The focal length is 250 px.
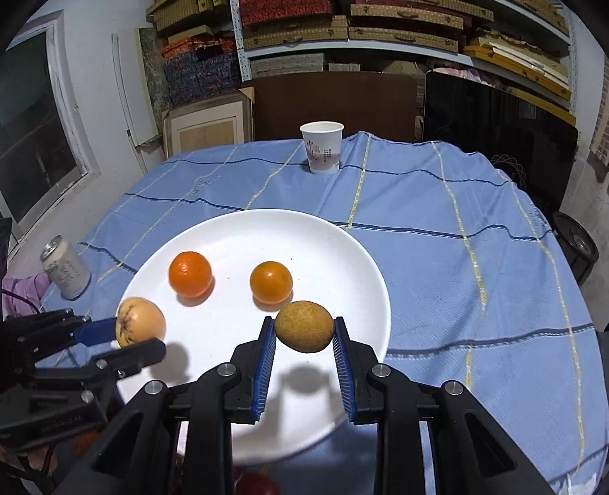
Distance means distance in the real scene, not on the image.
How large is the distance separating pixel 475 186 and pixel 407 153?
163mm

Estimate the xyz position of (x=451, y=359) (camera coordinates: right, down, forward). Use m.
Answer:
(0.118, 0.088, 0.156)

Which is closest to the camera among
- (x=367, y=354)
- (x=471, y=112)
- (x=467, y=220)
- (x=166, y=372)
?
(x=367, y=354)

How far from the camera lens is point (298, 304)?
4.47 inches

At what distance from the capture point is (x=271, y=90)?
1079 millimetres

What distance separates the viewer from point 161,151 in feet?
4.46

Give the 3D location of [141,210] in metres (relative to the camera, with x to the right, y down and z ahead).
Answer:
(-0.320, -0.078, 0.403)

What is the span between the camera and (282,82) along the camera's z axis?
3.431 ft

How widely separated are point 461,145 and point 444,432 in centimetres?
125.1

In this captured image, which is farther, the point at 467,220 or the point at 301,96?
the point at 301,96

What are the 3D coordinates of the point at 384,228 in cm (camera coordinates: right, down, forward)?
(10.0, -2.4, 29.7)

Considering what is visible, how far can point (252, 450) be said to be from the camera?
0.11 meters

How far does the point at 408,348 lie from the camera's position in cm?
18.1

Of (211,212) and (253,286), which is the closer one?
(253,286)

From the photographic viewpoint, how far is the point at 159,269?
9.46 inches

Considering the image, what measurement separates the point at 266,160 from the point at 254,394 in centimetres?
47.3

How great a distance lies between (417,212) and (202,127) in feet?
4.35

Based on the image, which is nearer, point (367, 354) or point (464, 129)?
point (367, 354)

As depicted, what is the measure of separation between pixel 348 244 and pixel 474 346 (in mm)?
155

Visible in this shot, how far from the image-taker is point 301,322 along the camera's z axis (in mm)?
103

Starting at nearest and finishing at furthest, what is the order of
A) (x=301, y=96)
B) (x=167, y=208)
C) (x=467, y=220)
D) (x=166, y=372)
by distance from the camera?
(x=166, y=372)
(x=467, y=220)
(x=167, y=208)
(x=301, y=96)

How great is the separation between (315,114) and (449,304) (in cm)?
116.4

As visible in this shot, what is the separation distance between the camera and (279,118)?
115.6 centimetres
